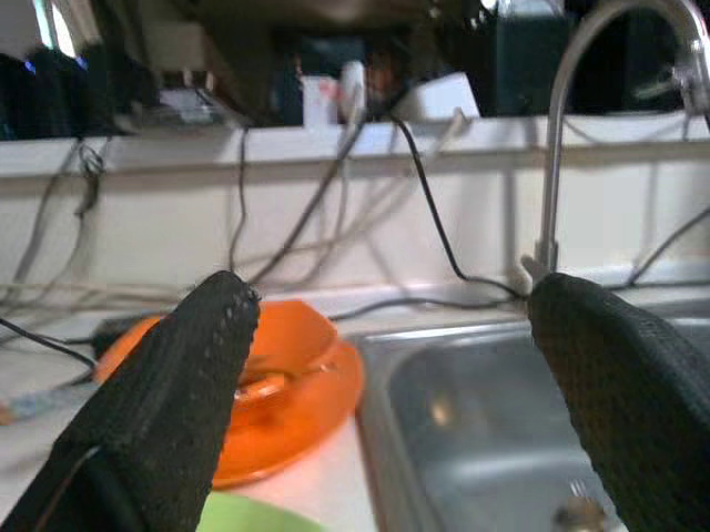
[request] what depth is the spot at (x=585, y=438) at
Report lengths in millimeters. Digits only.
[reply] 81
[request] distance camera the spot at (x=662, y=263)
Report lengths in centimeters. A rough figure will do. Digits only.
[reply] 63
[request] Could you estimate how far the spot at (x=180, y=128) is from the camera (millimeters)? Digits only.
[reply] 458
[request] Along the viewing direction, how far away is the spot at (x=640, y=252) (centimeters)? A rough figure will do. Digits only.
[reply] 63
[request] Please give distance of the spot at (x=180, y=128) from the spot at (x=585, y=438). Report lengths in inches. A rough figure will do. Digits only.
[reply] 19
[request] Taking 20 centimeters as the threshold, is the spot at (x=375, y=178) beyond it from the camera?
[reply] Yes.
